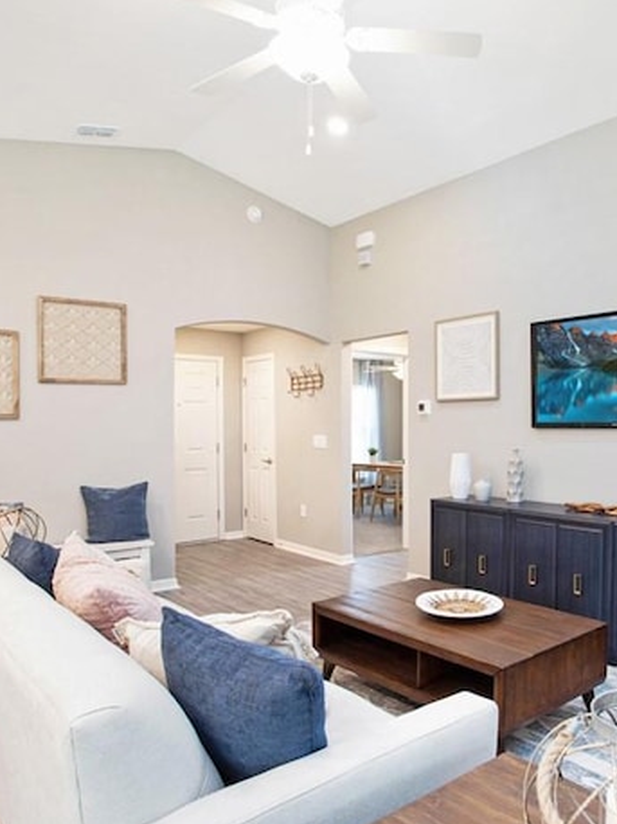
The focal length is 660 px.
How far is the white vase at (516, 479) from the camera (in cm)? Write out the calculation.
Endpoints: (515, 449), (515, 503)
True span ≈ 37.6 cm
Apparent span = 503 − 449 = 54 px
Distance from the camera = focal length × true span / apparent span = 660 × 37.6 / 54 = 459.6 cm
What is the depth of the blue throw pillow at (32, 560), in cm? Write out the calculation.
Endpoints: (5, 554), (54, 572)
True span ≈ 19.4 cm
Apparent span = √((54 − 5)² + (572 − 554)²) = 52 px
Distance from the camera = focal length × true span / apparent span = 660 × 19.4 / 52 = 246.2 cm
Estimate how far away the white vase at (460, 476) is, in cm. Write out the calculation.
Endpoints: (461, 452), (460, 500)
True span ≈ 35.1 cm
Apparent span = √((461 − 460)² + (500 − 452)²) = 48 px
Distance from the camera = focal length × true span / apparent span = 660 × 35.1 / 48 = 482.6 cm
